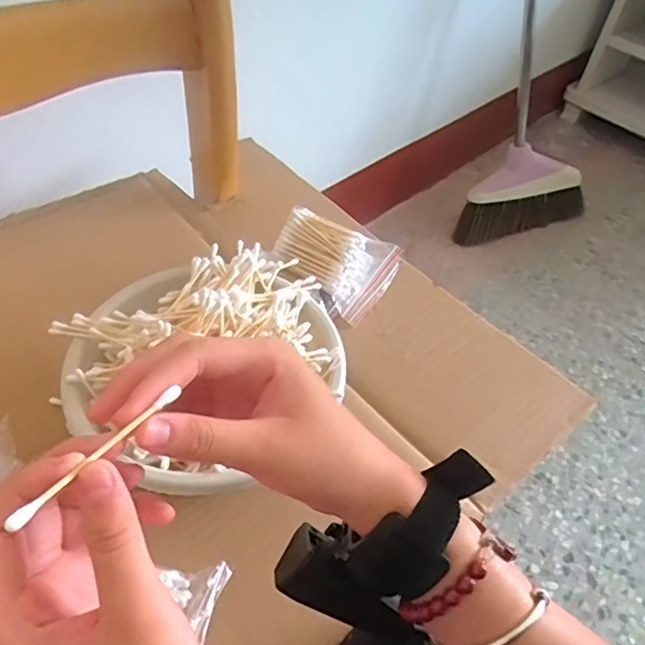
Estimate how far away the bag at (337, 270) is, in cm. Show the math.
Edges: (280, 231), (387, 289)
Physical span ≈ 11.4 cm
Apparent span = √((387 − 280)² + (289 − 231)²) = 122 px
Focal length ≈ 560 px
Depth = focal length × physical span / apparent span = 560 × 11.4 / 122 = 52.3 cm
